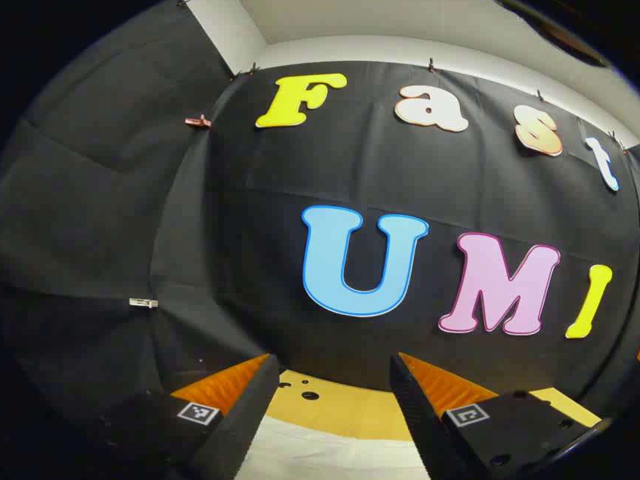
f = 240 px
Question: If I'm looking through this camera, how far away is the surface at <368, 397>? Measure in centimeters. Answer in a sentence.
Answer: The z-distance from the camera to the surface at <368, 397> is 60.3 cm.

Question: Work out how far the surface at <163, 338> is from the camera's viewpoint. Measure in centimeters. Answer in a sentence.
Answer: The range from the camera to the surface at <163, 338> is 60.9 cm.

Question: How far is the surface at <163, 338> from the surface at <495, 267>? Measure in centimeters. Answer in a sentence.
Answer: distance from the surface at <163, 338> to the surface at <495, 267> is roughly 104.2 cm

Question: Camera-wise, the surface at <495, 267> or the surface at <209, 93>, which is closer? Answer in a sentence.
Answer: Of the surface at <495, 267> and the surface at <209, 93>, the camera is closer to the surface at <495, 267>.

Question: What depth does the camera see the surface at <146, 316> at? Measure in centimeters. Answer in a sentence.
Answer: In this image, the depth of the surface at <146, 316> is roughly 60.2 cm.

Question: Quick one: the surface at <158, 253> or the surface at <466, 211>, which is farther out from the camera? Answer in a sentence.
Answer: Of the pair the surface at <466, 211> and the surface at <158, 253>, the one farther out is the surface at <158, 253>.

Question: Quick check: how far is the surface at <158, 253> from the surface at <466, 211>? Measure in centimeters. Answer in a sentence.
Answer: Between the surface at <158, 253> and the surface at <466, 211>, the distance is 95.1 cm.

